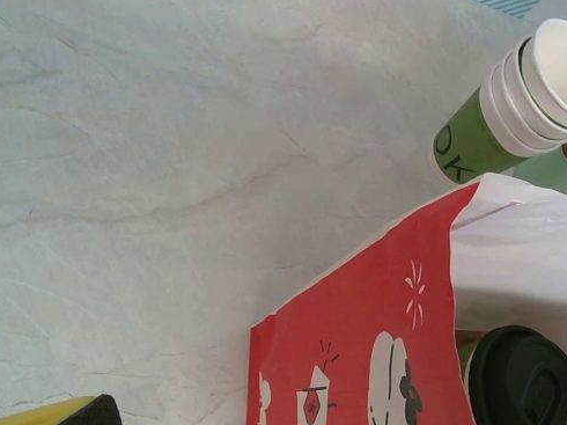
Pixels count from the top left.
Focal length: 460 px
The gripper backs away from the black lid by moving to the left.
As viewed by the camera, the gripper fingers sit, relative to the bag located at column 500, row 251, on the left.
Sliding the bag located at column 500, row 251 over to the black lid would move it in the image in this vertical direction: down.
